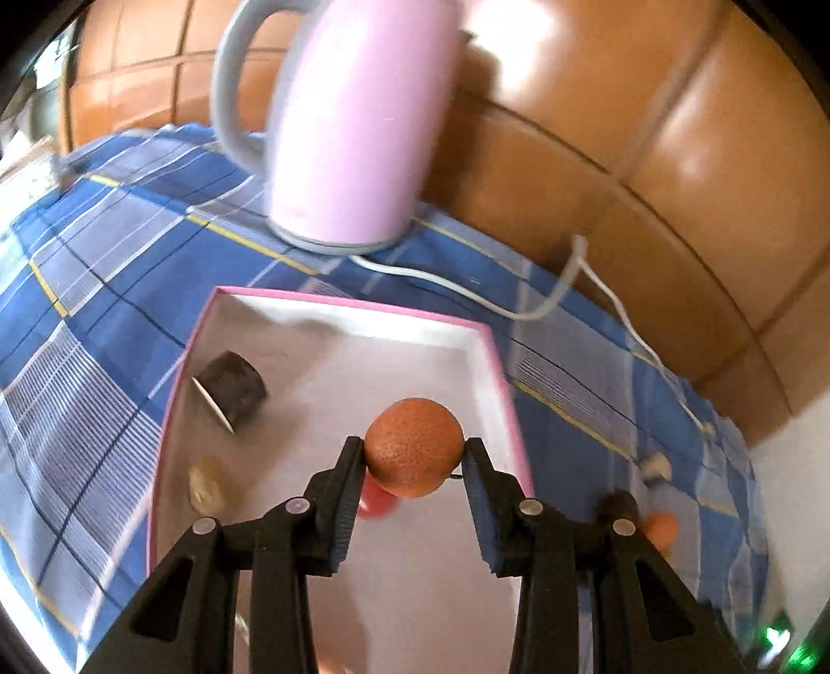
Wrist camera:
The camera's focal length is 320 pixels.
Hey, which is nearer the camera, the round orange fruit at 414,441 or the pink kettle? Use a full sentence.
Out of the round orange fruit at 414,441 and the pink kettle, closest to the camera is the round orange fruit.

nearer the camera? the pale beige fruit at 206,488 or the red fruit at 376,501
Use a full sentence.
Of the pale beige fruit at 206,488 and the red fruit at 376,501, the one in front from the camera's view is the pale beige fruit.

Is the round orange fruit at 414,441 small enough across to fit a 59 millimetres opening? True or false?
true

